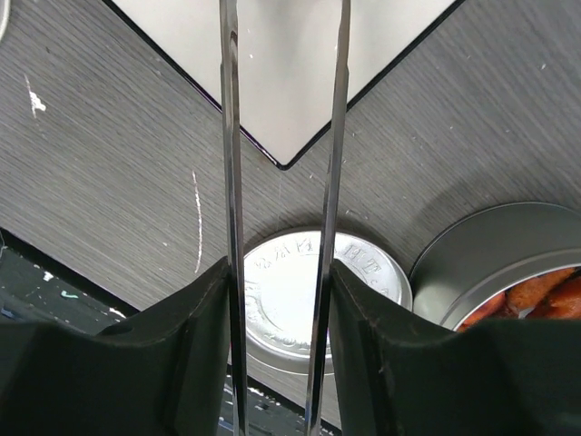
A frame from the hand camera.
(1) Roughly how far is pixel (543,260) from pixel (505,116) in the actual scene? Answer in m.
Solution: I get 0.083 m.
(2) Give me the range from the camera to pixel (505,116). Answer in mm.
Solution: I'd say 201 mm.
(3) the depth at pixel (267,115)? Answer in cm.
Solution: It's about 18.3 cm away.
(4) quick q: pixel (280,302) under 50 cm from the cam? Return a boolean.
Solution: true
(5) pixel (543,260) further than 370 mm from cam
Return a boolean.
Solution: false
